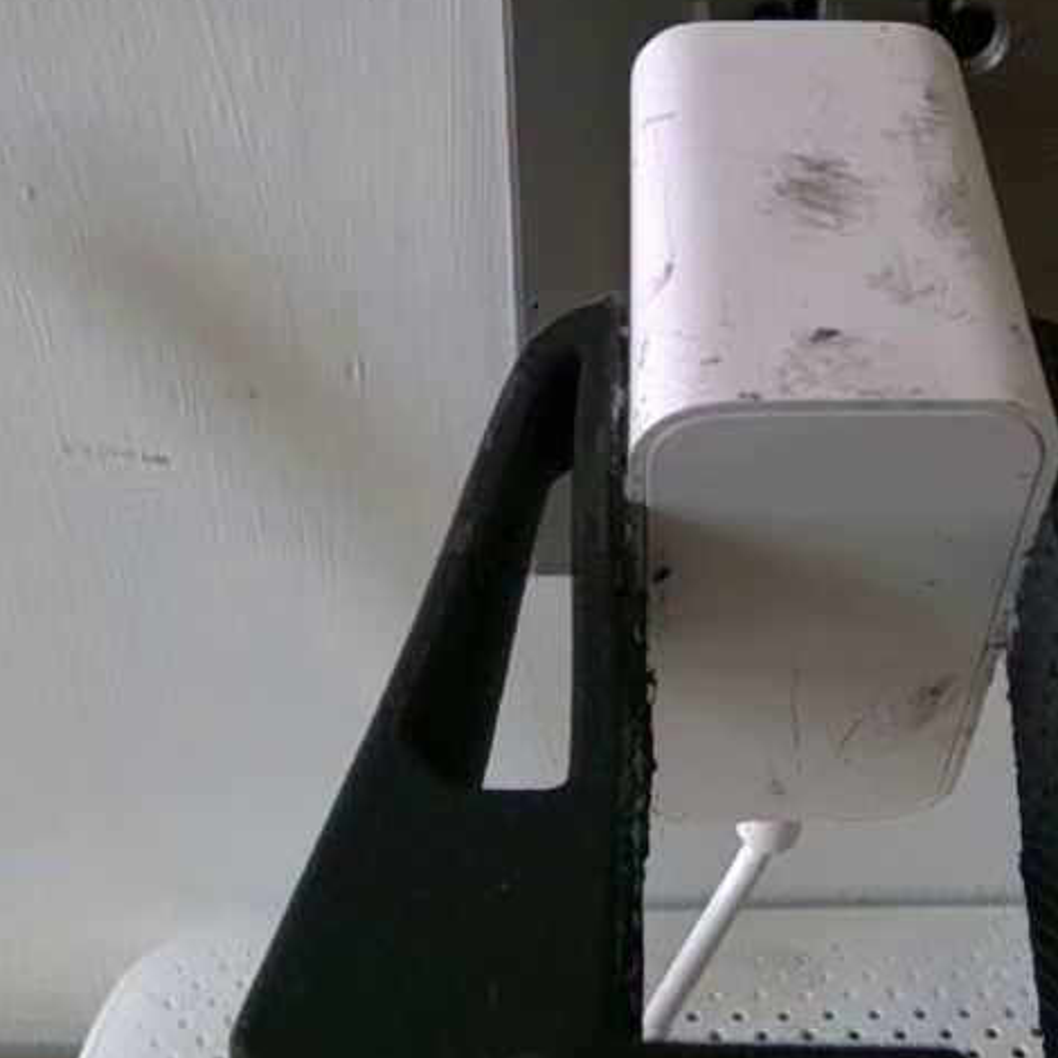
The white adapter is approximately 3 cm in width.
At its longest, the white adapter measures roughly 7 cm.
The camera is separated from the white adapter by 11 cm.
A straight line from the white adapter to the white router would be 15 cm long.
